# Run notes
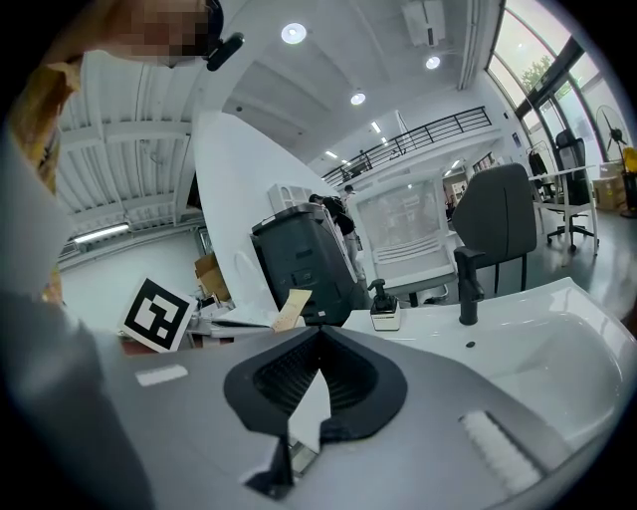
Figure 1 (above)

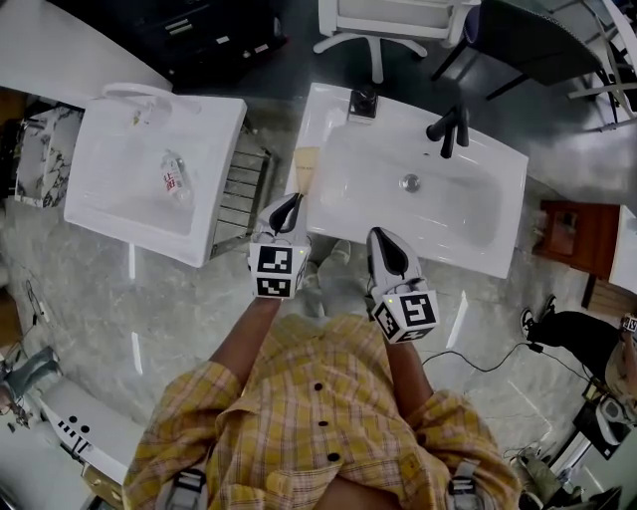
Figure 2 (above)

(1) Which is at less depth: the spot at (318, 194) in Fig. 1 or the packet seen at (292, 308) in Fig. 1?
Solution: the packet seen at (292, 308) in Fig. 1
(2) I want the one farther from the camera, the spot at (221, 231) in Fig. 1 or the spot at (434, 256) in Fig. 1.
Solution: the spot at (221, 231) in Fig. 1
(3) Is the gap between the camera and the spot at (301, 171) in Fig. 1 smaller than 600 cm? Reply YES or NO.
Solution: YES
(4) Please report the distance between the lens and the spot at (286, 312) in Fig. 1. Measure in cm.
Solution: 24.0 cm
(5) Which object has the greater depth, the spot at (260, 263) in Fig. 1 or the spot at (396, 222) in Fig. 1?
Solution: the spot at (260, 263) in Fig. 1
